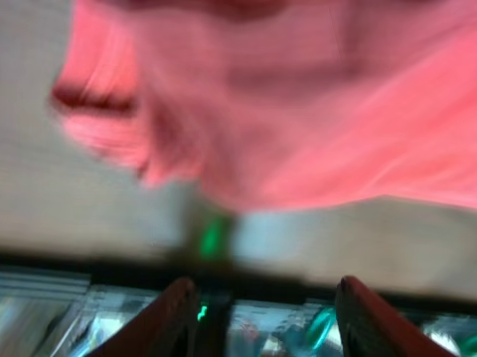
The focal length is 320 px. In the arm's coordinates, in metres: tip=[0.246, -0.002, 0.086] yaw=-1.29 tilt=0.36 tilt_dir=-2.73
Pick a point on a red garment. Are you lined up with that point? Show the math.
Red garment: at (311, 103)
Where the gripper would land: (257, 101)
Error right in the picture ≈ 0.028 m
Error up in the picture ≈ -0.002 m
Picture right, in the arm's axes = (cos(yaw), sin(yaw)) = (cos(-1.29), sin(-1.29)) = (0.277, -0.961)
Picture up, in the arm's axes = (-sin(yaw), cos(yaw)) = (0.961, 0.277)
Move = error right × picture right + error up × picture up = 0.028 × (0.277, -0.961) + (-0.002) × (0.961, 0.277) = (0.006, -0.027) m
Goal = tip + move = (0.246, -0.002) + (0.006, -0.027) = (0.252, -0.029) m
Length of the move = √(0.006² + (-0.027)²) = 0.028 m
Lined up (within 0.02 m)? 0.028 ≥ 0.02, so no
